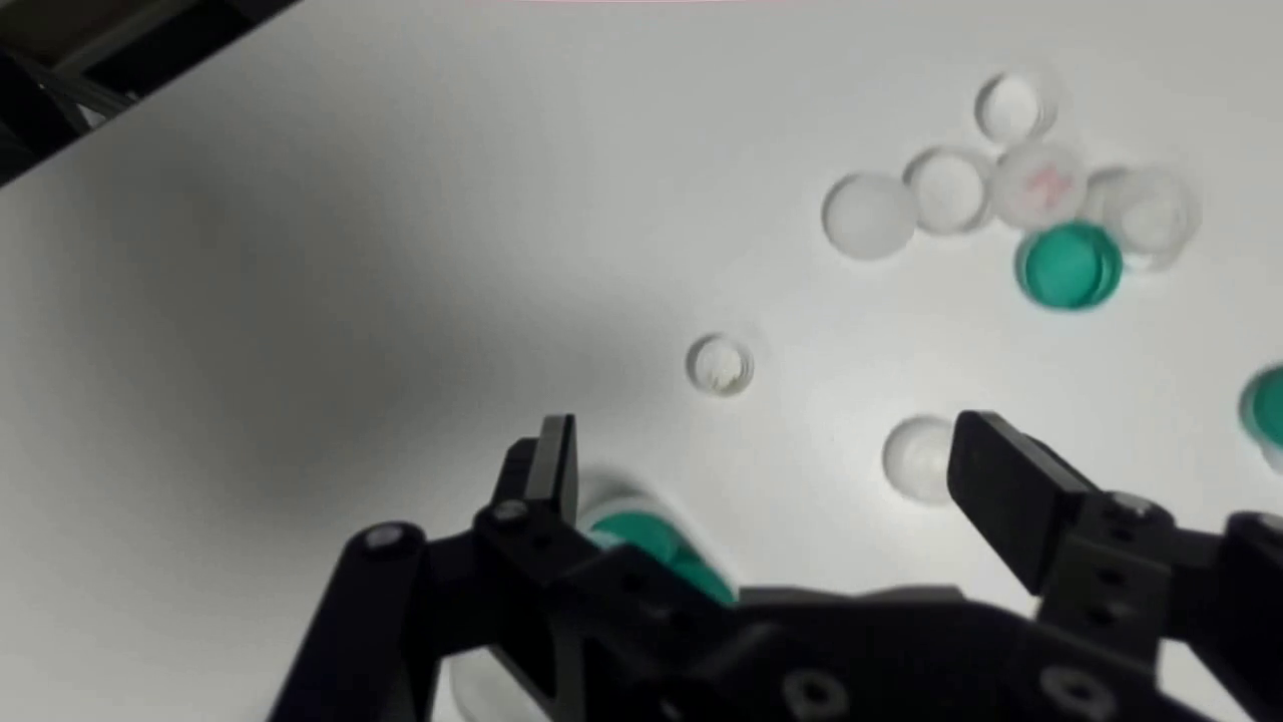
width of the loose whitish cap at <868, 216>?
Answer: Something like 1.8 inches.
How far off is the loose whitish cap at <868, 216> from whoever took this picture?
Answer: I'd estimate 12.7 inches.
